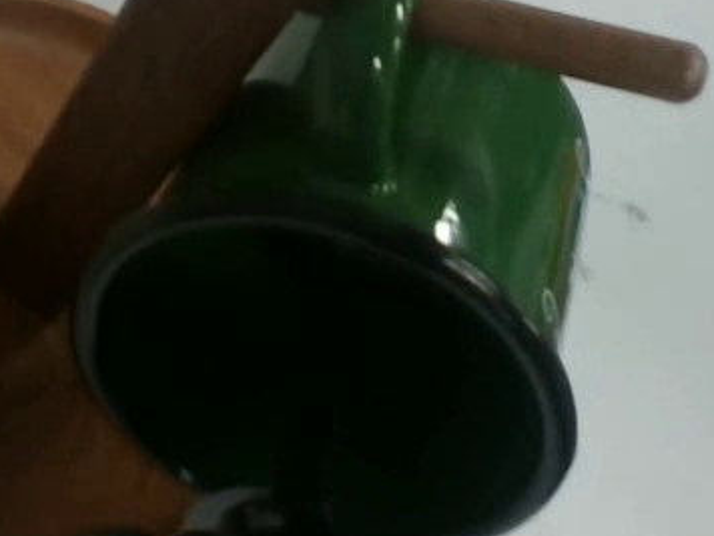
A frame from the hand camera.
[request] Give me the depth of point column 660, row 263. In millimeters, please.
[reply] 418
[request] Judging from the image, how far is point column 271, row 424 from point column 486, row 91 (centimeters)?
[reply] 8.6
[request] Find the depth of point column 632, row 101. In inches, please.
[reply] 17.7
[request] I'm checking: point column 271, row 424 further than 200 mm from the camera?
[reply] Yes.
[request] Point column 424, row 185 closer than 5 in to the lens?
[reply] No.
